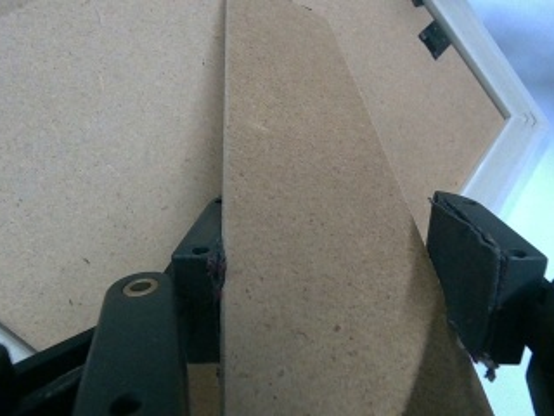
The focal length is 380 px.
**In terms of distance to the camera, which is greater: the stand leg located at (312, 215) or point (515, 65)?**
point (515, 65)

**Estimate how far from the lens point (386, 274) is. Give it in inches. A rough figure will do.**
3 in

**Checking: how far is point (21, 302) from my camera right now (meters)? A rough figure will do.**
0.13 m

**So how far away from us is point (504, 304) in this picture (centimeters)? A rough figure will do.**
7 cm

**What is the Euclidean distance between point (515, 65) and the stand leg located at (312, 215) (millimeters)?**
239 mm

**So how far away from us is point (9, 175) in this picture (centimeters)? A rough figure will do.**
14 cm

